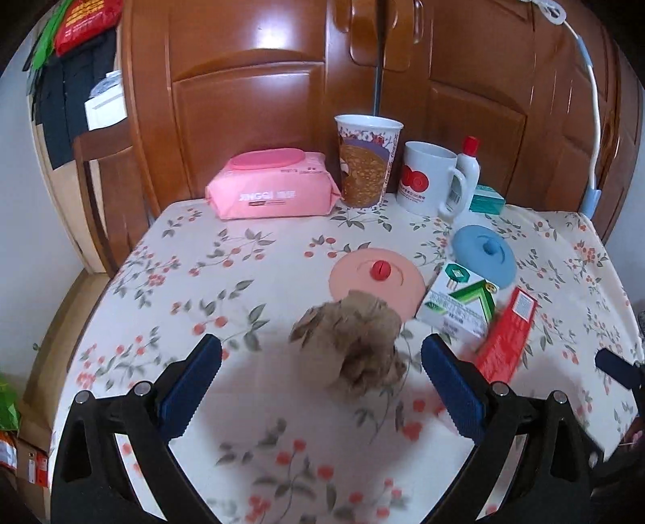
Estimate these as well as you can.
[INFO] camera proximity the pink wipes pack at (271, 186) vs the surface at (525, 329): The surface at (525, 329)
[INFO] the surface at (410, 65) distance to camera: 0.250 m
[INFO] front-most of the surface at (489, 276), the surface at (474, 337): The surface at (474, 337)
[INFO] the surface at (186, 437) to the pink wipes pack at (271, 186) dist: 0.277 m
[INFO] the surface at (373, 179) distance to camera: 0.300 m
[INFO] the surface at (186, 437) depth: 0.127 m
